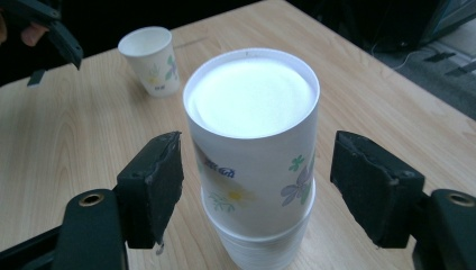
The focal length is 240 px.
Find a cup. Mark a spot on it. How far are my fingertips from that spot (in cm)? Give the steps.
Where the fingertips would meet: at (256, 153), depth ≈ 11.2 cm
Cup: at (144, 46), depth ≈ 36.1 cm
Forward = object depth − fingertip depth = 36.1 − 11.2 = 24.9 cm
Right of the fingertips ≈ -14.7 cm
Down from the fingertips ≈ -14.0 cm
Total distance = √(forward² + right² + down²) = √(24.9² + (-14.7)² + (-14.0)²) = 32.1 cm
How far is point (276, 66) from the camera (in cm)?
10.8
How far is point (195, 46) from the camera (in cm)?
45.3
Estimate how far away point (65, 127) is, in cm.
35.4
